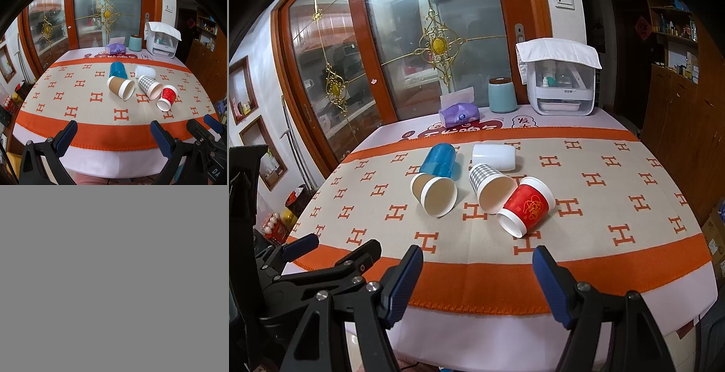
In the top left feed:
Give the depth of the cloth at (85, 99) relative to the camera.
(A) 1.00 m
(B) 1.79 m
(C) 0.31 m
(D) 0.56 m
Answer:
C
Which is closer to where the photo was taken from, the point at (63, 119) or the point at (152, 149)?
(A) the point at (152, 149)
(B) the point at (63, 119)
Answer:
A
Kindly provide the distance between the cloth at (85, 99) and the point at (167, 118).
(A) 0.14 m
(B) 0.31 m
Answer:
B
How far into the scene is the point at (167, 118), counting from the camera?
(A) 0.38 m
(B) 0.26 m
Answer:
B
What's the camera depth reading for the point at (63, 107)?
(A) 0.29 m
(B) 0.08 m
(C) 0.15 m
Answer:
A
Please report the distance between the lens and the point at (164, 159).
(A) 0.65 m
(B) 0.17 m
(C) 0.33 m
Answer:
B
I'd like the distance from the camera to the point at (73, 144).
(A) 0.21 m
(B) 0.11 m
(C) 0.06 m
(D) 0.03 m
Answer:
A
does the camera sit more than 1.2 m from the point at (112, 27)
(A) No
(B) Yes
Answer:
A
